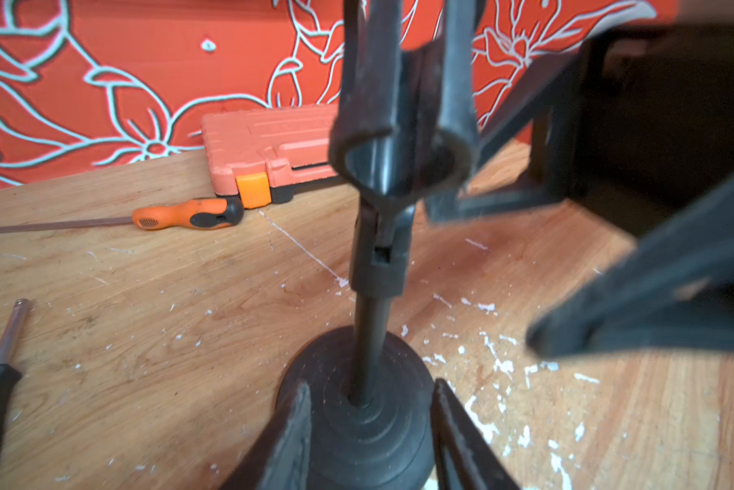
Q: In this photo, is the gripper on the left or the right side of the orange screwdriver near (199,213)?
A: right
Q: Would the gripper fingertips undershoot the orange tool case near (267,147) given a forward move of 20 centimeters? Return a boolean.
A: True
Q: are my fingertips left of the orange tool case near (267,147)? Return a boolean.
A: False
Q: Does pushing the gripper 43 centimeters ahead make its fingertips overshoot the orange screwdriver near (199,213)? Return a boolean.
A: True
